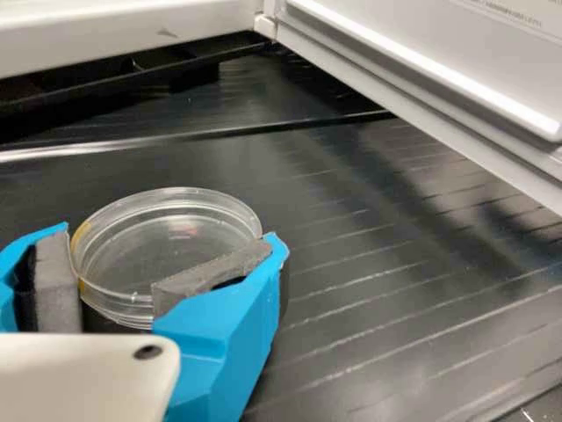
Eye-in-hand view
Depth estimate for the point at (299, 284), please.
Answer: 212 millimeters
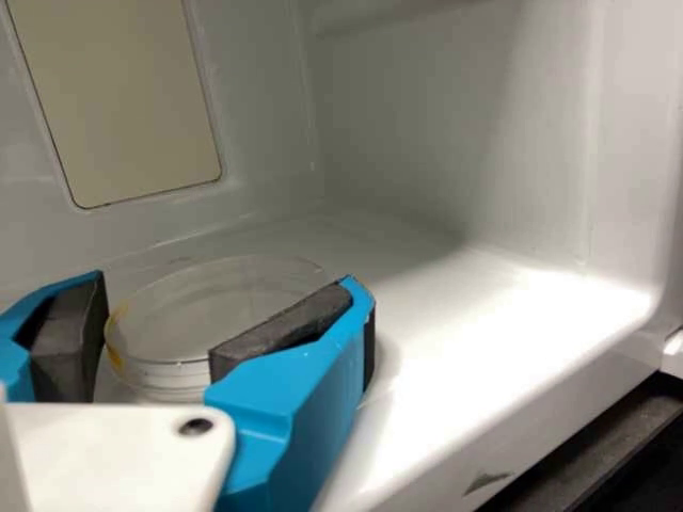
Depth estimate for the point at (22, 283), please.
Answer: 215 millimeters
